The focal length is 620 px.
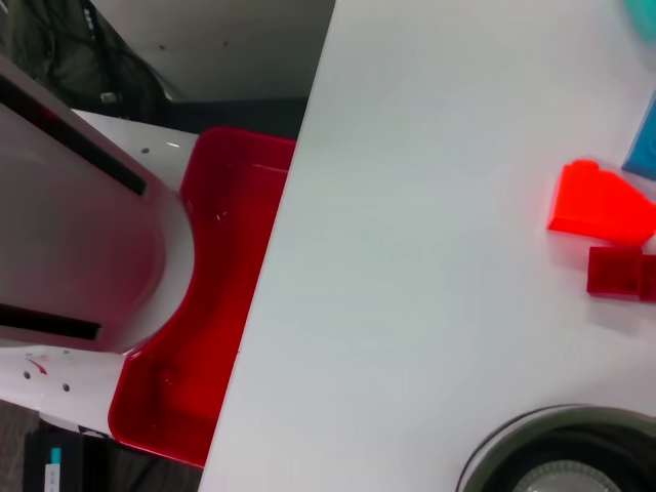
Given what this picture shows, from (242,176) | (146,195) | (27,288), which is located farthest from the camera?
(242,176)

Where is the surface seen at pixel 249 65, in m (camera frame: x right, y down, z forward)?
(-0.127, -0.277, 0.936)

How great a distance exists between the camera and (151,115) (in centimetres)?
100.9

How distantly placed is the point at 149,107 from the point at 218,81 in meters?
0.119

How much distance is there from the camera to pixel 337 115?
243mm

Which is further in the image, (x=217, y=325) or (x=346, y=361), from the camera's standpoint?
(x=217, y=325)

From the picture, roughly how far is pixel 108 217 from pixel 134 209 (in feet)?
0.143

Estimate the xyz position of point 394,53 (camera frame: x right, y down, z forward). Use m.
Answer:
(0.024, -0.077, 0.245)

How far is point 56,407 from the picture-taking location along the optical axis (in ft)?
2.196

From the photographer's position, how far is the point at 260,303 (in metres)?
0.232

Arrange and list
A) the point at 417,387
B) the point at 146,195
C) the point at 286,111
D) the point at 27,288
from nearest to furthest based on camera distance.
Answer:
the point at 417,387 < the point at 27,288 < the point at 146,195 < the point at 286,111

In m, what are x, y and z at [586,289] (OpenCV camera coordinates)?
(0.086, 0.014, 0.214)

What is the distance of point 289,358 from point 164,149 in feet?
2.072

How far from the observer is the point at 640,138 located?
0.696ft

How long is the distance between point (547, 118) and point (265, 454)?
6.22 inches

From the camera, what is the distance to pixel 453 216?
8.94 inches

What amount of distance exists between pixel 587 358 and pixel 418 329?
0.185 ft

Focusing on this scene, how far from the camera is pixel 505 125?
231 millimetres

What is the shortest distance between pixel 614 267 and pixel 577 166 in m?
0.036

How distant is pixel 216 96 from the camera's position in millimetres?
1052

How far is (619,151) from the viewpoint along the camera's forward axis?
8.76 inches

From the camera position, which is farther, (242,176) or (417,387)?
(242,176)

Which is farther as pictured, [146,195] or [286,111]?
[286,111]
